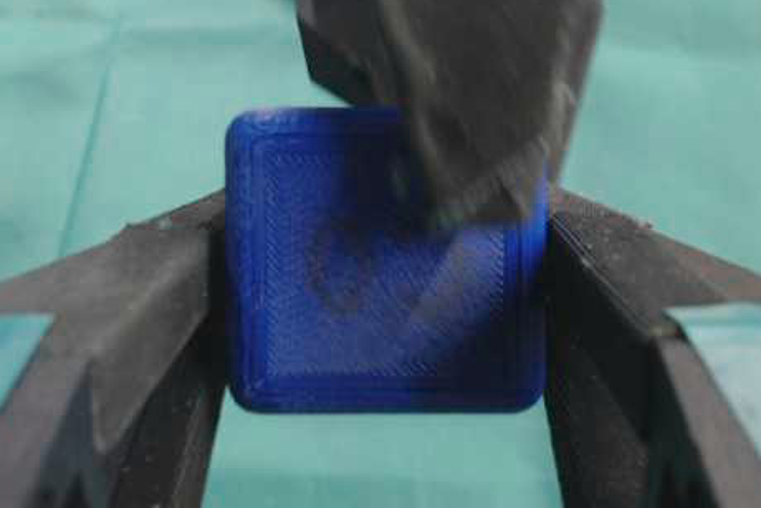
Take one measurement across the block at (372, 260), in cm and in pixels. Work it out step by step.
Physical size ≈ 4.1 cm
Opposite edges: (227, 260), (540, 260)
Size in pixels = 540 − 227 = 313 px
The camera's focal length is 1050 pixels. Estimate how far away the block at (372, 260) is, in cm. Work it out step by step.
Distance = focal length × physical size / size in pixels = 1050 × 4.1 / 313 = 13.8 cm
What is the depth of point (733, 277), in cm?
11.8
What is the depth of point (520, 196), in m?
0.126
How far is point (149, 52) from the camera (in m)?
0.597
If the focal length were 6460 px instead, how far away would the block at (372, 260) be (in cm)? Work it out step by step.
Distance = focal length × physical size / size in pixels = 6460 × 4.1 / 313 = 84.6 cm
